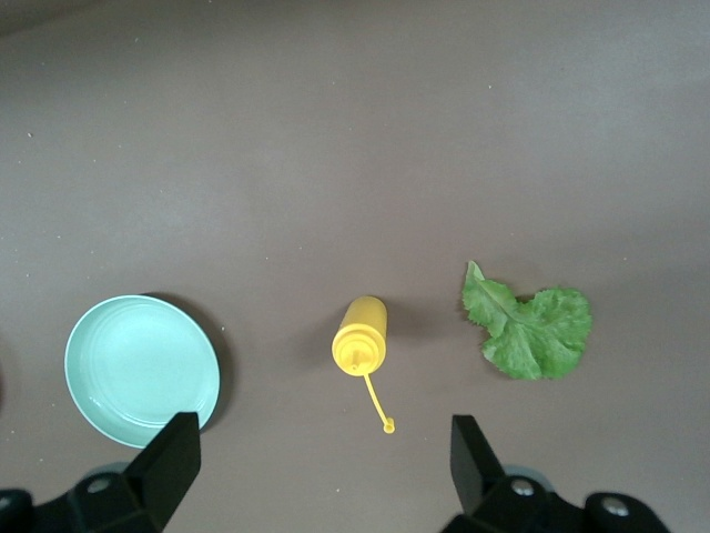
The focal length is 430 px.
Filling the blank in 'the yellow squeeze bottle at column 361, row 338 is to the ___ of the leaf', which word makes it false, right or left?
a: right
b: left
a: right

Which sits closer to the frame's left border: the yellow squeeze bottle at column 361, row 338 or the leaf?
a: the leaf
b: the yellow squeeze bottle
b: the yellow squeeze bottle

